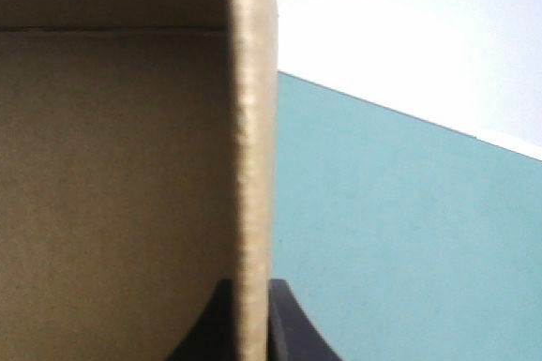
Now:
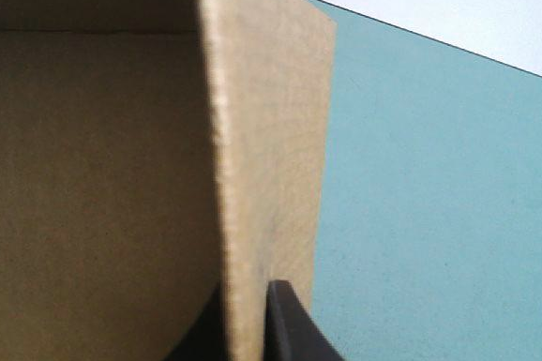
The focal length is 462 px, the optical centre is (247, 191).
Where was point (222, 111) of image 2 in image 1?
moved
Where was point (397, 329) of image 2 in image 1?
hidden
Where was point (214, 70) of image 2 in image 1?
moved
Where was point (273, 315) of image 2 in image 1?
on the gripper
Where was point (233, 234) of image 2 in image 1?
moved
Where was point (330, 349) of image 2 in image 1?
on the gripper
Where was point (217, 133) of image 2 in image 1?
moved
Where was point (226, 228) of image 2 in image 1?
moved
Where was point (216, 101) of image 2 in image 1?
moved
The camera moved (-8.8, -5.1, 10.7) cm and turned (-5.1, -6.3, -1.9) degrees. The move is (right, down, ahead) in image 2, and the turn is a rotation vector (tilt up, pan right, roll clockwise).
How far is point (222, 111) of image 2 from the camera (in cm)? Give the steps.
In image 1: it moved, so can't triangulate
Depth ≈ 6.6 cm
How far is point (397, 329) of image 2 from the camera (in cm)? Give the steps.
In image 1: hidden, so can't triangulate
Depth ≈ 35.9 cm
